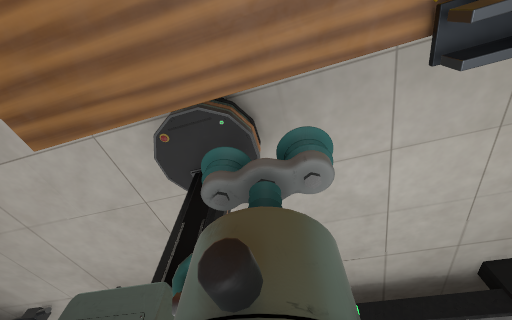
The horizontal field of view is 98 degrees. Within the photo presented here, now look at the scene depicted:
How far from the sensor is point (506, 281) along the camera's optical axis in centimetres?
191.6

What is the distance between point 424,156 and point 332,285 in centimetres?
175.1

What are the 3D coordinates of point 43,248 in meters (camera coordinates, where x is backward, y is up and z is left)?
(-2.118, -0.847, 2.034)

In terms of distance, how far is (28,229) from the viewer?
6.423ft

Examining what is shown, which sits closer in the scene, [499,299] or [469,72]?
[469,72]

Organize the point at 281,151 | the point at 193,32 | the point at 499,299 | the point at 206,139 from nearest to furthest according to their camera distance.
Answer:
1. the point at 281,151
2. the point at 193,32
3. the point at 206,139
4. the point at 499,299

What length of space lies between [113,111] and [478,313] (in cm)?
289.7

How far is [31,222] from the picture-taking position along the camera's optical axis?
1902 mm

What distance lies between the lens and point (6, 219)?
1.887 metres

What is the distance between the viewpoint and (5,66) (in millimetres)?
355

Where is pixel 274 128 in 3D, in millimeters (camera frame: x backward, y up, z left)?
(-1345, 191, -112)

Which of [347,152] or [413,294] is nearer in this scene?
[347,152]

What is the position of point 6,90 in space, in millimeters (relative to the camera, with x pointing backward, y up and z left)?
(-377, 119, 425)

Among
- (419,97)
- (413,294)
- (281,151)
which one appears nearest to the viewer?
(281,151)

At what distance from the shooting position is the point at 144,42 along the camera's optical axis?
331 millimetres

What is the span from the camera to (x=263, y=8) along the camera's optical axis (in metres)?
0.304

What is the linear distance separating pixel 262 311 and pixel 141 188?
5.996 feet

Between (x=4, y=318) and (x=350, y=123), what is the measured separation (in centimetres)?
509.5

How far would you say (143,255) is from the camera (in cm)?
214.8

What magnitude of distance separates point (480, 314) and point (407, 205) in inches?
46.40

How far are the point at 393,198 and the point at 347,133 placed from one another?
2.336 ft

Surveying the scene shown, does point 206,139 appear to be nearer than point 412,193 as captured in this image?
Yes

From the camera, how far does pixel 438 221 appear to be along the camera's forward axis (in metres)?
1.782
